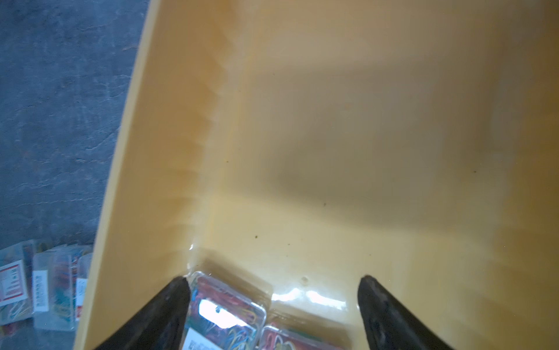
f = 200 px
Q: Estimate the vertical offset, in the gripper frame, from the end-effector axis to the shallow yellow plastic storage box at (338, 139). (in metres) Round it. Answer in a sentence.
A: Nudge it 0.04 metres up.
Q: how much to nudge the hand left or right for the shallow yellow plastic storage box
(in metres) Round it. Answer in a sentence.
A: I'd say 0.05 metres to the right.
